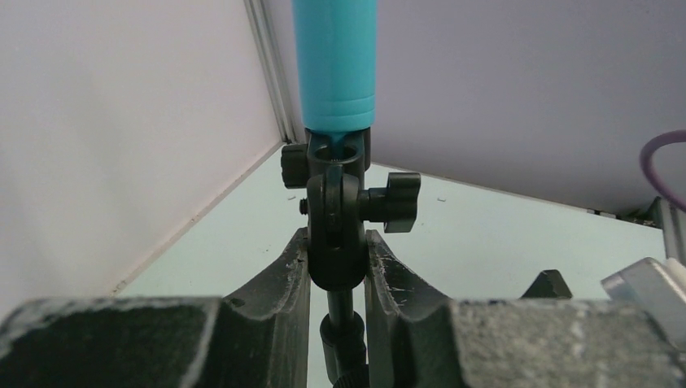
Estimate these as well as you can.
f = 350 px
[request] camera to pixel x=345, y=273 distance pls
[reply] About 0.123 m.
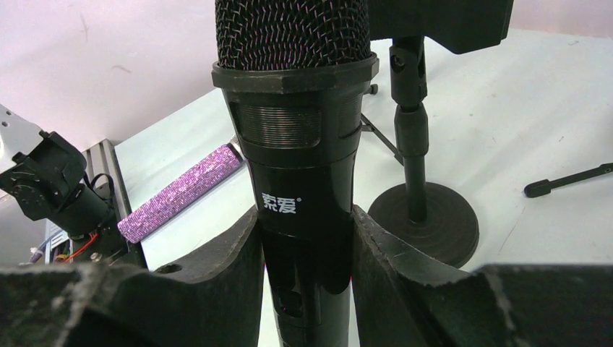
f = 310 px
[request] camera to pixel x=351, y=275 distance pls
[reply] About 0.131 m.
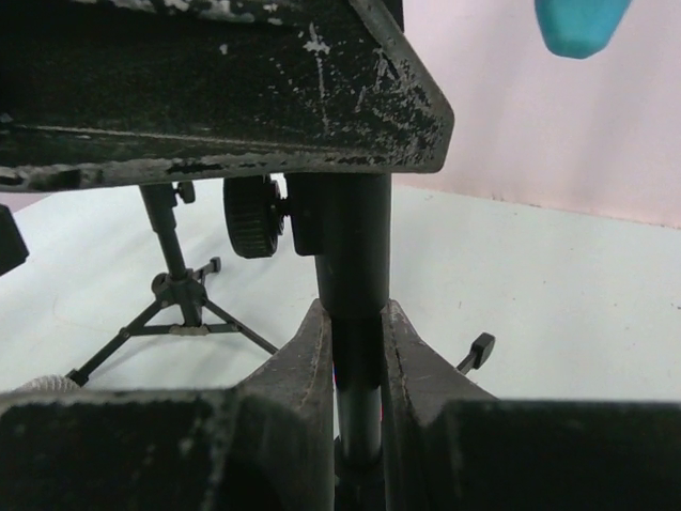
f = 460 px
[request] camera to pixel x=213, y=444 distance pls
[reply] About 0.033 m.
